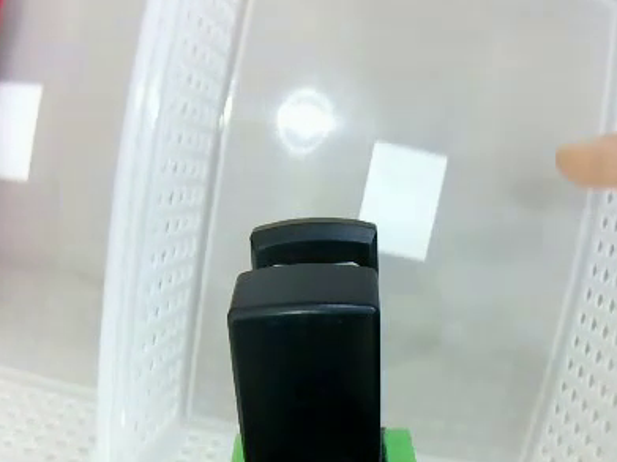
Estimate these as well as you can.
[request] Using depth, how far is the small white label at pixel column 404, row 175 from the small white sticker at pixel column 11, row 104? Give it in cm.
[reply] Estimated: 20.9cm.
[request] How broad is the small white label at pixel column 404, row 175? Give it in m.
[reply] Somewhere near 0.034m.
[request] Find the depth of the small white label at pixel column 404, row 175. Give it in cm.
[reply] It's 26.3cm away.
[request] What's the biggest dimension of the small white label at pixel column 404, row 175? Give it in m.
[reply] Around 0.051m, longest side.
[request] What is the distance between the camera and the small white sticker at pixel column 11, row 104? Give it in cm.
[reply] Around 26.3cm.
